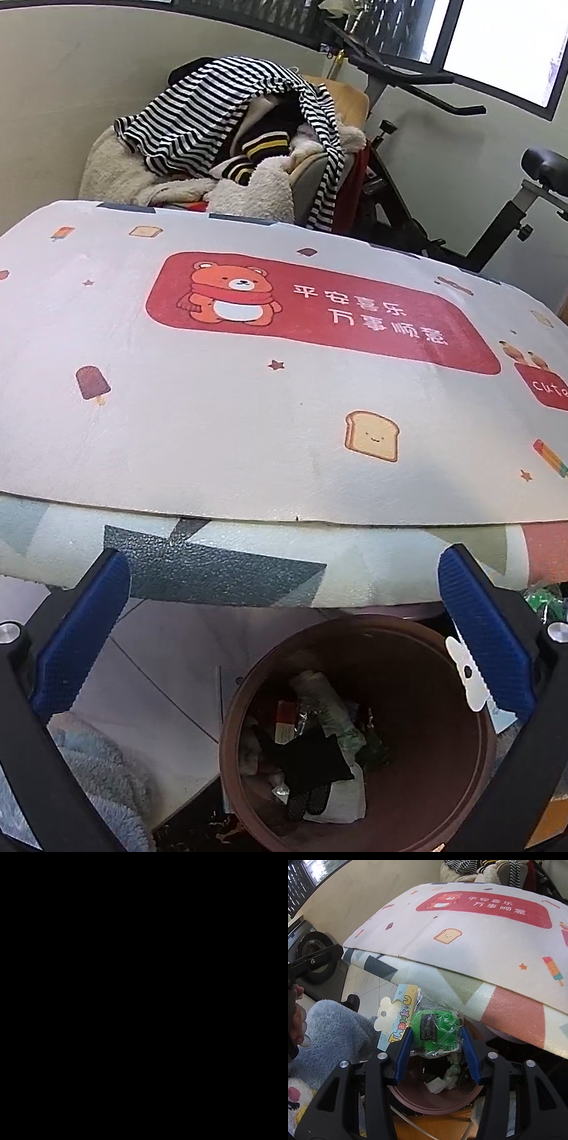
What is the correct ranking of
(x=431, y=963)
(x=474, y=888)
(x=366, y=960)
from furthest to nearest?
(x=474, y=888), (x=366, y=960), (x=431, y=963)

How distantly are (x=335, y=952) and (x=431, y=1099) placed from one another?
15.99 inches

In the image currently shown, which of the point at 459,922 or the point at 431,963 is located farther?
the point at 459,922

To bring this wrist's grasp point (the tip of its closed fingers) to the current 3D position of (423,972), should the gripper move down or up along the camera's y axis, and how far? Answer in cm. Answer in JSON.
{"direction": "up", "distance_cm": 7.5}

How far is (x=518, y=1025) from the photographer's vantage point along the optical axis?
0.394 ft

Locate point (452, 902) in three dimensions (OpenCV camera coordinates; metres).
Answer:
(0.064, -0.277, 0.297)

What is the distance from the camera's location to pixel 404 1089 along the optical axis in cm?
29.9

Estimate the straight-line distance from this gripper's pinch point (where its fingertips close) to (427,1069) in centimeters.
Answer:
34.3

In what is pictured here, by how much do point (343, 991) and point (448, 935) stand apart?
1.305 m

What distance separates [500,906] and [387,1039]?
1.205ft

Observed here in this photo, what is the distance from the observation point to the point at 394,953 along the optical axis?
0.796 feet

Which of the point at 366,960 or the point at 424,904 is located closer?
the point at 366,960

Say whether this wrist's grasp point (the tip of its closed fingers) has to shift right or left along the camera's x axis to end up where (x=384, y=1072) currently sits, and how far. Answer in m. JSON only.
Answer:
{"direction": "left", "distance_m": 0.036}

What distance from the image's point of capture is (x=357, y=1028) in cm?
34.3

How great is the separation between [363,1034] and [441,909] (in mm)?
411

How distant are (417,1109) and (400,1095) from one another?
5.6 cm

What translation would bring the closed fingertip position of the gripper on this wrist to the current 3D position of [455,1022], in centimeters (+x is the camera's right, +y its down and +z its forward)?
(1.4, -1.4, -1.4)

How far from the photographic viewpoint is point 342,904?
2.474ft

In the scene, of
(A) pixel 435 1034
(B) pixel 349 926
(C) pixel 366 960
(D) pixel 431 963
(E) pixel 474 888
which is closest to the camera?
(A) pixel 435 1034

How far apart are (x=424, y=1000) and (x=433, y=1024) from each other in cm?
3.6

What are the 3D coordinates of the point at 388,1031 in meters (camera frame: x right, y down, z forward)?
(-0.047, 0.037, 0.148)

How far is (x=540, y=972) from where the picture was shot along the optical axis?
0.128 meters

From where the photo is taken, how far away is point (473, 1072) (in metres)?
0.070

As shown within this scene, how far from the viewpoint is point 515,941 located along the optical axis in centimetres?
16.5

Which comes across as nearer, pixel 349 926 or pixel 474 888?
pixel 474 888

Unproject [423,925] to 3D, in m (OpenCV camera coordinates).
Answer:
(-0.013, -0.167, 0.266)

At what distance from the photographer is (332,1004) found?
0.971ft
